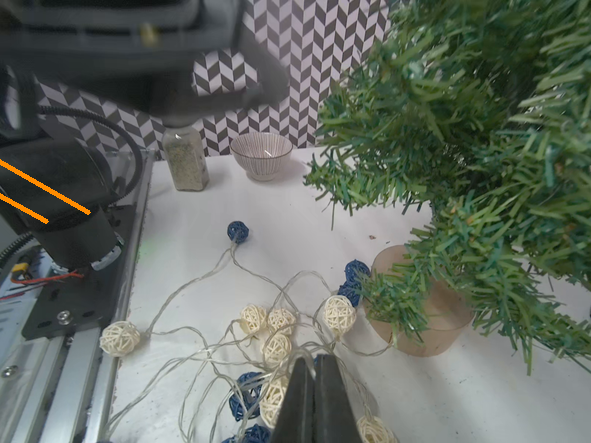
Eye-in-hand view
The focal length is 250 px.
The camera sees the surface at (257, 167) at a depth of 18.0 inches.
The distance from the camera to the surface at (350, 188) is 5.9 inches.
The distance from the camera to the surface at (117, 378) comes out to 8.4 inches.
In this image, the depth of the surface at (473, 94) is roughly 4.9 inches.
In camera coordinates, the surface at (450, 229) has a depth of 5.4 inches.
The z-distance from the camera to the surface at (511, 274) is 5.0 inches.
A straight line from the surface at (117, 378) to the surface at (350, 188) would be 9.9 inches long.
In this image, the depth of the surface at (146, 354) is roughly 9.0 inches.
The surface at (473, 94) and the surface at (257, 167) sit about 14.5 inches from each other.
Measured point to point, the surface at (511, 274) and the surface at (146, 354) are 11.2 inches apart.
